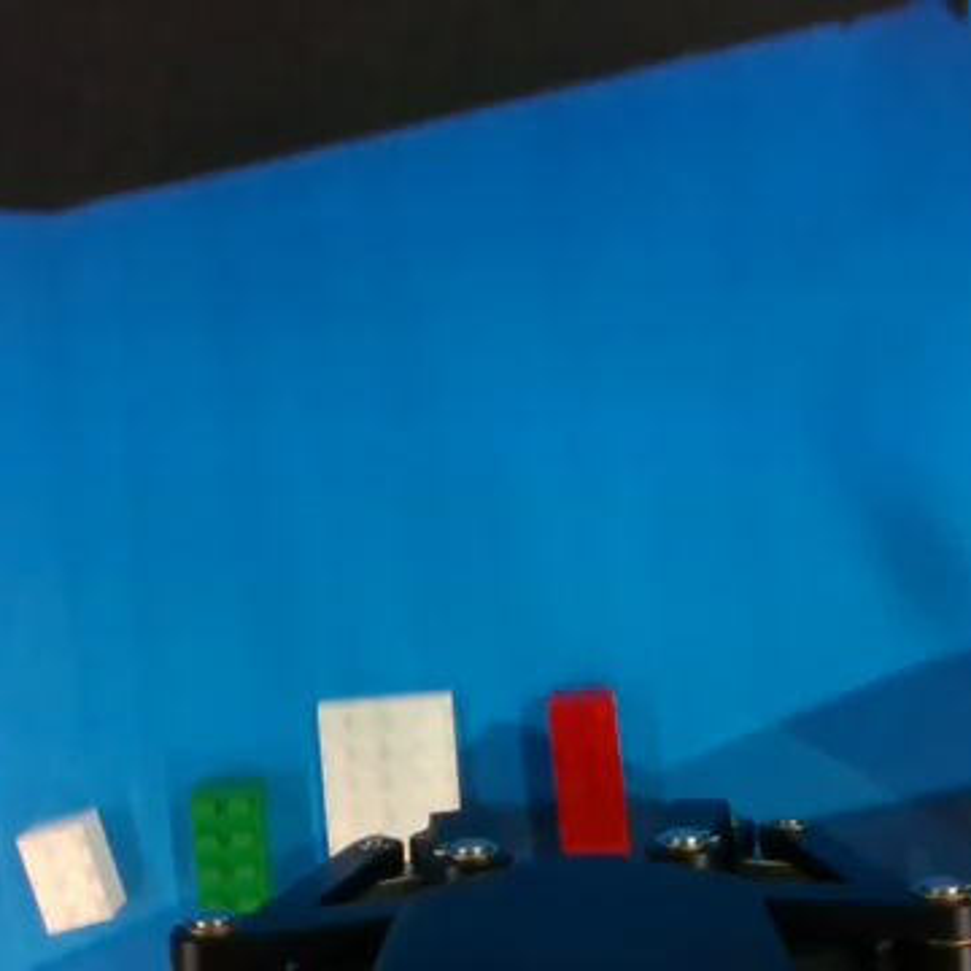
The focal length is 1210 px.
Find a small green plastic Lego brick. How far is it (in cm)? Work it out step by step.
Position in the image: (230, 805)
Edge pixels: (194, 849), (264, 845)
Apparent size = √((264 - 194)² + (849 - 845)²) = 70 px
Physical size ≈ 1.6 cm
Depth = focal length × physical size / apparent size = 1210 × 1.6 / 70 = 27.7 cm
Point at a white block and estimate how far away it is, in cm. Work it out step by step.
Position in the image: (392, 764)
Edge pixels: (324, 778), (456, 766)
Apparent size = √((456 - 324)² + (778 - 766)²) = 133 px
Physical size ≈ 3.1 cm
Depth = focal length × physical size / apparent size = 1210 × 3.1 / 133 = 28.2 cm
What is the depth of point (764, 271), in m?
0.286
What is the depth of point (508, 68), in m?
0.280
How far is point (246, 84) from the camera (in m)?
0.278
